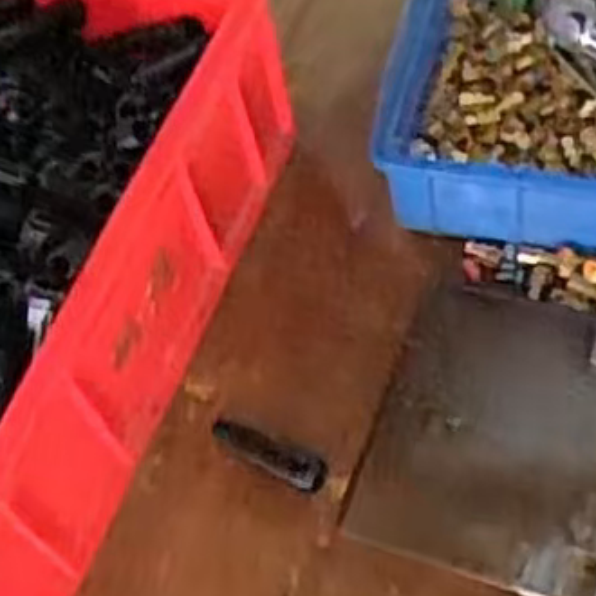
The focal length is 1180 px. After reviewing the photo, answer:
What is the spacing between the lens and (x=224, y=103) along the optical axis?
71.5cm

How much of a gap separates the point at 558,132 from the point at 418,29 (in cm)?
11.9

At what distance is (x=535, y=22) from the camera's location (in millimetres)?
738

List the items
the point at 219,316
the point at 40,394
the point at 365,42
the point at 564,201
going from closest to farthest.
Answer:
the point at 40,394
the point at 564,201
the point at 219,316
the point at 365,42

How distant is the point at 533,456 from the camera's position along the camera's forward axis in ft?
2.171

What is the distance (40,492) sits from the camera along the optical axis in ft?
2.124

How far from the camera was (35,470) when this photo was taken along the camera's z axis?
24.73 inches

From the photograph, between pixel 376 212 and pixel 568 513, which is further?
pixel 376 212

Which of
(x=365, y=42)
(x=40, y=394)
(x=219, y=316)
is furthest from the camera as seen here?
(x=365, y=42)

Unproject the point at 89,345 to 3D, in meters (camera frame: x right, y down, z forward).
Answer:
(-0.111, 0.026, 0.642)

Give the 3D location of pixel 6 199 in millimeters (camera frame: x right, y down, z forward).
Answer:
(-157, -53, 653)

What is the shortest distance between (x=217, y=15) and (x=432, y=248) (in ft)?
0.644

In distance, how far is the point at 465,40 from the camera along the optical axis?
2.531 feet

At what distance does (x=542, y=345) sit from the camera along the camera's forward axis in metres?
0.683

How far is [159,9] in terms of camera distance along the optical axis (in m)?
0.749

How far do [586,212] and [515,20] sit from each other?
0.496 feet

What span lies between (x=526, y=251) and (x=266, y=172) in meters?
0.173

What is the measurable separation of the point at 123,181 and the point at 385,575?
0.853 ft

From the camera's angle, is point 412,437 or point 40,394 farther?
point 412,437

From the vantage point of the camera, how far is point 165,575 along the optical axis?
67.5cm

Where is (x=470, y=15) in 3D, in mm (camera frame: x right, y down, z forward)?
(113, -186, 766)

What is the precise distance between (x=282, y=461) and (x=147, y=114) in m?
0.213

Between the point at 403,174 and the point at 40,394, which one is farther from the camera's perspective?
the point at 403,174
